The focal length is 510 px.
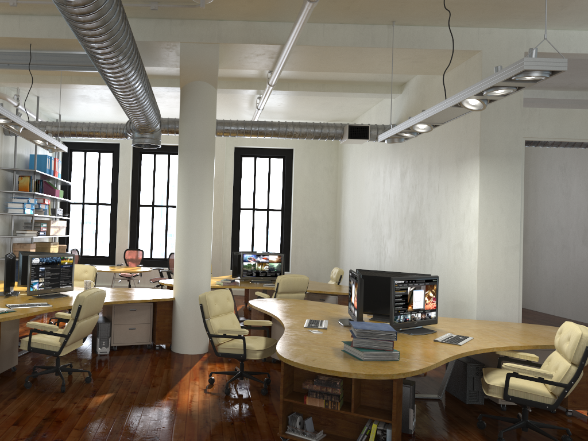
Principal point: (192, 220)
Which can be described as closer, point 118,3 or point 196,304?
point 118,3

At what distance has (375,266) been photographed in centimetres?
1035

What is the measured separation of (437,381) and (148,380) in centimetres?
339

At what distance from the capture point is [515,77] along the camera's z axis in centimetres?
372

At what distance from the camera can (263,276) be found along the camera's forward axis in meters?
9.55

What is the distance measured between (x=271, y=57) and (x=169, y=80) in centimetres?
273

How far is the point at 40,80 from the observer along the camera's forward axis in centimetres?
940

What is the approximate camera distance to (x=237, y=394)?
206 inches

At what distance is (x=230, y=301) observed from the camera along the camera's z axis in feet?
19.1

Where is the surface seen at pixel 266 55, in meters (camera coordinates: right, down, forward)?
(1.03, -2.29, 7.07)

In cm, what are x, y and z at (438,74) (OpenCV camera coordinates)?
(370, -219, 765)

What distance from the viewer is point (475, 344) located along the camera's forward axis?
456 cm

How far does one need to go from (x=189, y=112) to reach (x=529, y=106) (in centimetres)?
775

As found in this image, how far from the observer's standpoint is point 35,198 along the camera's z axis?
36.3 ft

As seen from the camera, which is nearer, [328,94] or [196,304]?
[196,304]

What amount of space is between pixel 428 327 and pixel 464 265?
6.49ft

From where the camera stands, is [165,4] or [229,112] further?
[229,112]

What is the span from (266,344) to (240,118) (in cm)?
799

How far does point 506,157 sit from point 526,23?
5.53ft

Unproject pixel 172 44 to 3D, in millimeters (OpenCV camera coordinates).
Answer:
(-263, -2343, 6778)

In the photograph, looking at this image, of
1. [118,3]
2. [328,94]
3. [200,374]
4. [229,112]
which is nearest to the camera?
[118,3]

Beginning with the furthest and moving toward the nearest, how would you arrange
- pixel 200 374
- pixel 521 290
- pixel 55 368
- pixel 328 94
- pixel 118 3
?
pixel 328 94 > pixel 521 290 > pixel 200 374 > pixel 55 368 > pixel 118 3

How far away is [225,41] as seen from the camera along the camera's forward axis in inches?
262
